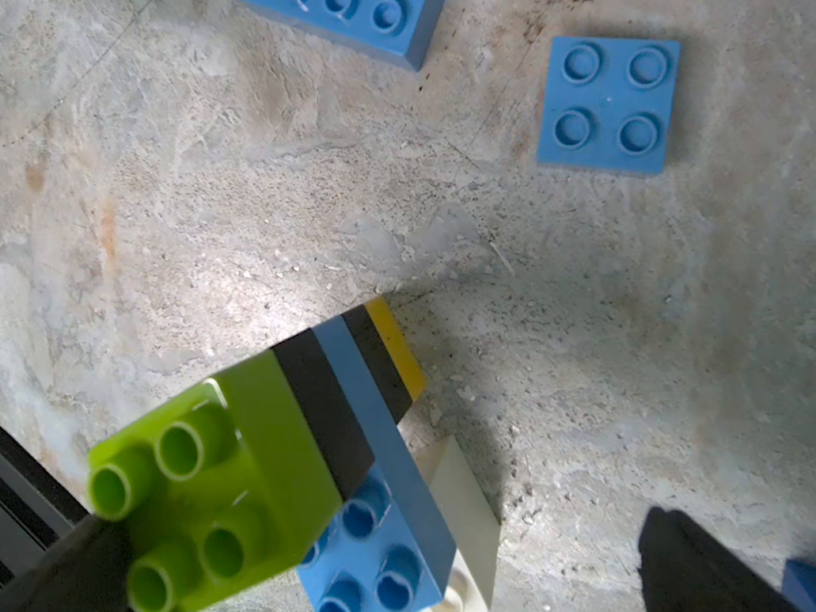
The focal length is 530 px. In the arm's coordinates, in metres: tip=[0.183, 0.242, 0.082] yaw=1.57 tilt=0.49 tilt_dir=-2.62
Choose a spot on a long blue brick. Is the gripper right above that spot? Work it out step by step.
Long blue brick: pixel (412, 536)
Where the gripper would land: (414, 458)
Error right in the picture ≈ 0.001 m
Error up in the picture ≈ -0.012 m
Picture right, in the arm's axes = (cos(yaw), sin(yaw)) = (cos(1.57), sin(1.57)) = (0.001, 1.000)
Picture up, in the arm's axes = (-sin(yaw), cos(yaw)) = (-1.000, 0.001)
Move = error right × picture right + error up × picture up = 0.001 × (0.001, 1.000) + (-0.012) × (-1.000, 0.001) = (0.012, 0.001) m
New position = tip + move = (0.183, 0.242) + (0.012, 0.001) = (0.195, 0.243) m
Distance to move = √(0.012² + 0.001²) = 0.012 m
Lined up (within 0.02 m)? 0.012 < 0.02, so yes
